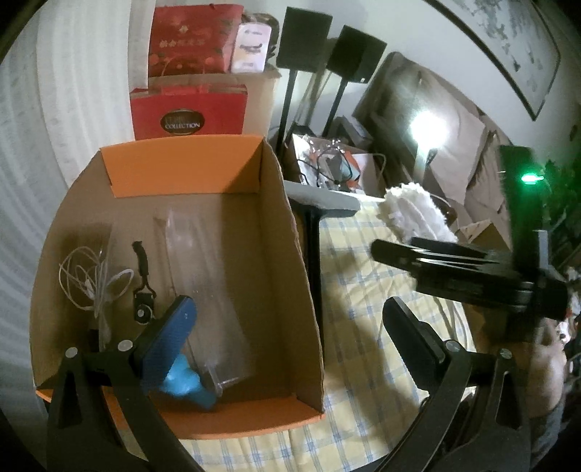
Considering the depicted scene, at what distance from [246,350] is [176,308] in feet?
0.514

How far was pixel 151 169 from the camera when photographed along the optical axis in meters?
0.261

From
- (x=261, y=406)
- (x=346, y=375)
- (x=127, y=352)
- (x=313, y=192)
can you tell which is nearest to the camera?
(x=127, y=352)

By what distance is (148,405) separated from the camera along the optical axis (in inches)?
1.52

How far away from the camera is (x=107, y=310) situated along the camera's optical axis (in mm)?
186

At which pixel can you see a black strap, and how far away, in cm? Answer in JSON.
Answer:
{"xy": [143, 265], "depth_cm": 23.4}

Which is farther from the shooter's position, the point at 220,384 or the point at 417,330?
the point at 220,384

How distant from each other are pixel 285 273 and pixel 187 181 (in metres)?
0.197

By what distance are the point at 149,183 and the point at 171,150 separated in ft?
0.221

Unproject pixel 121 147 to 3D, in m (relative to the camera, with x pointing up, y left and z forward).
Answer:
(0.122, 0.226, 0.220)

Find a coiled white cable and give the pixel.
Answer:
[87, 283]

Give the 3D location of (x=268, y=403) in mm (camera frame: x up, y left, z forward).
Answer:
(-163, 20, 175)

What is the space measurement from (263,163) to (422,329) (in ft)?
0.911

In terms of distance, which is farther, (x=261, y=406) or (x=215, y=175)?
(x=215, y=175)

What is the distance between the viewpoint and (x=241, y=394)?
0.186 meters

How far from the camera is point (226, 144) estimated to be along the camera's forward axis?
0.266 m

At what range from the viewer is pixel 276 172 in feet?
0.809

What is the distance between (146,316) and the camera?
19.8 centimetres

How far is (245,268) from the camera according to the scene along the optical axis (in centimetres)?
27.1
